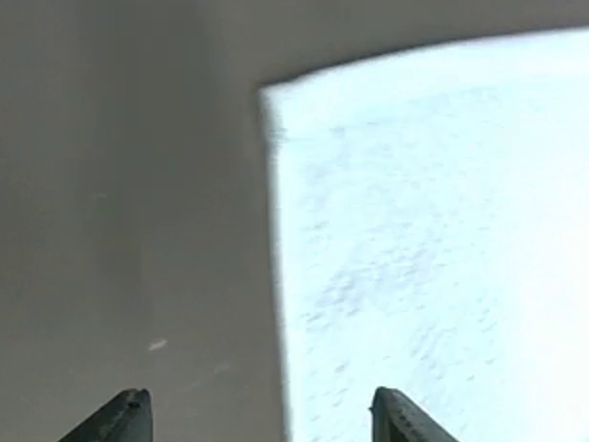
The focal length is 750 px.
Operator: Check: the spot at pixel (176, 265) nearer than 12 in to camera? (Y/N)
Robot: Y
Operator: farther from camera: the spot at pixel (561, 416) or the spot at pixel (362, 324)?
Robot: The spot at pixel (561, 416)
Operator: what is distance of the spot at pixel (123, 157) to the camera
Robot: 7.6 in
Operator: What's the camera depth reading for the spot at pixel (335, 144)?
Robot: 8.5 in
Operator: From this vantage point, how far off is the spot at pixel (381, 111)?
Robot: 8.6 in
Operator: what is distance of the spot at pixel (232, 87) to the camera
Robot: 7.9 in
